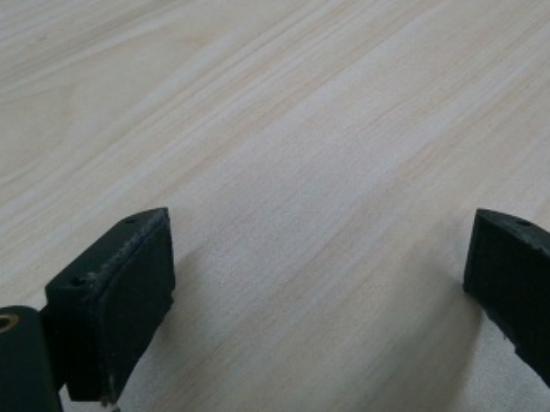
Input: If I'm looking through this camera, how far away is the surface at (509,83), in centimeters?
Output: 13.8
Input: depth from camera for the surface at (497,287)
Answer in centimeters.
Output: 8.0
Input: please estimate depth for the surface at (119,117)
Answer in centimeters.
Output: 13.6
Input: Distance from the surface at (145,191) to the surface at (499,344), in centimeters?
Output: 11.3
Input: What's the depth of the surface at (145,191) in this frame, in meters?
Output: 0.122
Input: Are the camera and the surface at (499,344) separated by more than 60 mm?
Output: yes
